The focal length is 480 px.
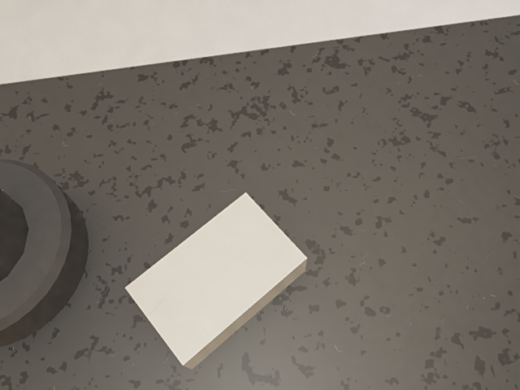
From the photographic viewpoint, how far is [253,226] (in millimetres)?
274

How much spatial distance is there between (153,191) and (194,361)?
0.11 meters

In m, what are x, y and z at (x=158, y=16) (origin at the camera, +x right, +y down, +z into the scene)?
(-0.254, -0.444, 1.207)

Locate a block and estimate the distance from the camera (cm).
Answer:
(217, 280), 26.2 cm

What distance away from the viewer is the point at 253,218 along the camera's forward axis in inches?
10.86

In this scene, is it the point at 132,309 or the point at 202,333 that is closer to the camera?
the point at 202,333

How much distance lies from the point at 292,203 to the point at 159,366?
12.5 cm

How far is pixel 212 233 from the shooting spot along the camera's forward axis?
27.3 centimetres

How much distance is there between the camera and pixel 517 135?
0.32 m

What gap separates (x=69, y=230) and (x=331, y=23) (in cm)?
104.1

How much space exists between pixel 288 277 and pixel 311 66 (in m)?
0.16

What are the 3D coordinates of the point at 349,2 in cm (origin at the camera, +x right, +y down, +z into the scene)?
(22.3, -47.9, 120.1)

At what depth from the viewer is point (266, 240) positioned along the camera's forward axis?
27.0 centimetres

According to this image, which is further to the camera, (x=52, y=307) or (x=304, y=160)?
(x=304, y=160)

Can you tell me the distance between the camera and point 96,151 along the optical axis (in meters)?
0.33

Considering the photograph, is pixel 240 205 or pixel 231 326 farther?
pixel 240 205

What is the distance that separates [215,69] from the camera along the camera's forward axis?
35.4 centimetres

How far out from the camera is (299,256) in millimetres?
266
